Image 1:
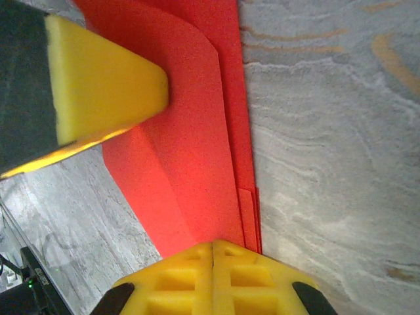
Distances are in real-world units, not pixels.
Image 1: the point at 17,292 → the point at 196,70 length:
39.9 centimetres
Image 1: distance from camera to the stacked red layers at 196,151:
8.9 centimetres
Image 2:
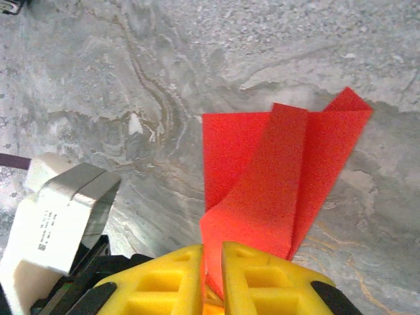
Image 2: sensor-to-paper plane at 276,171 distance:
11.5 centimetres
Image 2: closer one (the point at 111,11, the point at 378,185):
the point at 378,185
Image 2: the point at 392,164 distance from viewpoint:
9.0 centimetres
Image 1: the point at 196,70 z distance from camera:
8.2 centimetres
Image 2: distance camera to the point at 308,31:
10.5 centimetres
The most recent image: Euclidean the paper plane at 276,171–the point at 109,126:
18.2 centimetres
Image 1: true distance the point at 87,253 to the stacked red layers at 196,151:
16.7 centimetres
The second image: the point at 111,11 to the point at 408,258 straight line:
25.6 centimetres
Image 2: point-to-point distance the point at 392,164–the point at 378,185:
0.9 centimetres
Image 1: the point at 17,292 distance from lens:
32.6 centimetres
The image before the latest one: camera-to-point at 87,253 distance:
20.3 centimetres
